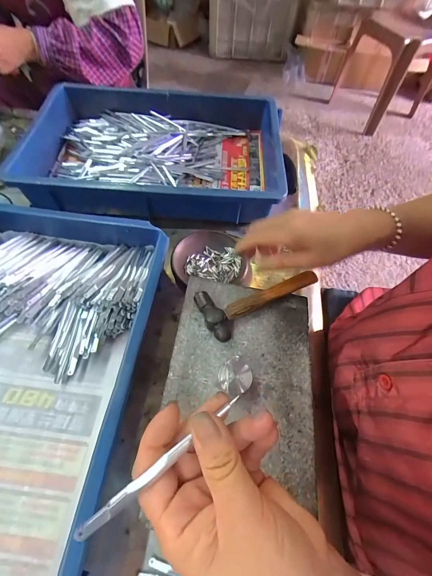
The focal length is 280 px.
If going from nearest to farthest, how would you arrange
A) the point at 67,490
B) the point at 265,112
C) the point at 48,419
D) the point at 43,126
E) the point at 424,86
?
the point at 67,490, the point at 48,419, the point at 43,126, the point at 265,112, the point at 424,86

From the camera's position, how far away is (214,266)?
0.43 meters

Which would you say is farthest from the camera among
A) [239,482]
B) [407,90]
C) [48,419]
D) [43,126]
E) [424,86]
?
[407,90]

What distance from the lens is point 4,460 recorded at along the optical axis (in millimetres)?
293

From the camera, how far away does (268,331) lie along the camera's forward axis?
323mm

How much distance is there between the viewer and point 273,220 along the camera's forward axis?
0.31 meters

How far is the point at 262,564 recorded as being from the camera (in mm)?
129

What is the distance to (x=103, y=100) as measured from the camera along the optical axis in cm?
58.8

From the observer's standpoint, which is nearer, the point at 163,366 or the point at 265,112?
the point at 163,366

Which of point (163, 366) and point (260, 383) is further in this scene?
point (163, 366)

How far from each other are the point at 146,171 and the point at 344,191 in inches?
44.80

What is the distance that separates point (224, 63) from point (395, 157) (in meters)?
1.59

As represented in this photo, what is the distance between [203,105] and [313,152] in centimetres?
25.5

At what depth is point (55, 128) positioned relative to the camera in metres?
0.54

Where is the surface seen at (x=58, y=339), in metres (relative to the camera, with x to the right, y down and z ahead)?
(-0.194, 0.063, 0.347)

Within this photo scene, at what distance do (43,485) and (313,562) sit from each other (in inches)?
10.62

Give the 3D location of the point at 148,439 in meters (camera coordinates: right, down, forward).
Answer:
(-0.040, 0.089, 0.165)

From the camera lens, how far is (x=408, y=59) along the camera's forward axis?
1262 mm

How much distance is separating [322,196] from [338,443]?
1.21 meters

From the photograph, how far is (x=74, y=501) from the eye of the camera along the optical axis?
27.5 centimetres

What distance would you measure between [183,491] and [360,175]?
5.252ft

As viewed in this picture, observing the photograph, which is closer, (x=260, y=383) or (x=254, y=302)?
(x=260, y=383)

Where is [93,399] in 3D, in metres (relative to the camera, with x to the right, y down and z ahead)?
(-0.143, 0.129, 0.326)
